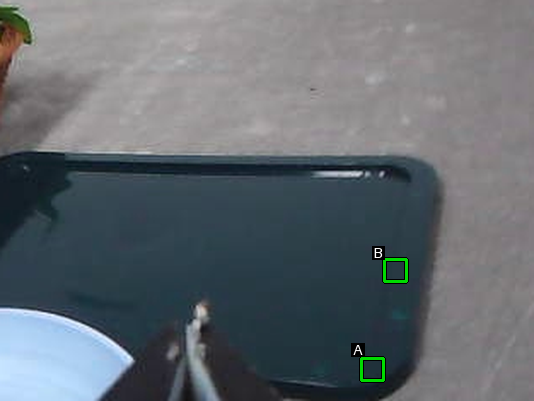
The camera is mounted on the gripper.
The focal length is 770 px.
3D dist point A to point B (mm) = 58
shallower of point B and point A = point A
